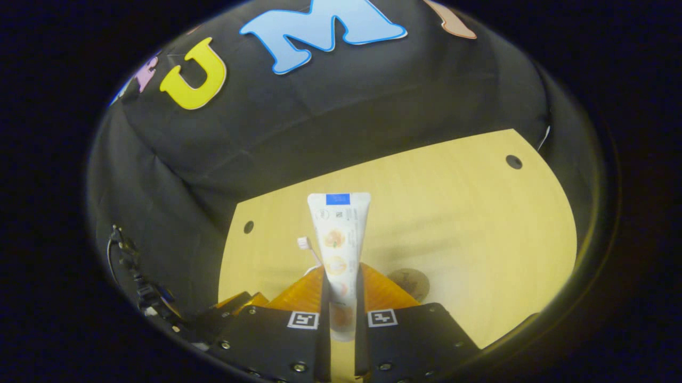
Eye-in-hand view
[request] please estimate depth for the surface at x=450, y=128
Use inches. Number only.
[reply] 17.9
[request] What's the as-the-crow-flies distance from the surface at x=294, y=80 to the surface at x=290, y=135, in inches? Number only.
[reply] 8.4
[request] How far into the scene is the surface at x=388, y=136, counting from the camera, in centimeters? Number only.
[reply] 50.8
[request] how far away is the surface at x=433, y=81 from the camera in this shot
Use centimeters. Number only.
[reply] 32.4
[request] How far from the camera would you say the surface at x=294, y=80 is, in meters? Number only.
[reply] 0.350
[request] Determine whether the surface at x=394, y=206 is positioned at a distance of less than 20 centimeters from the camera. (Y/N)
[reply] N.
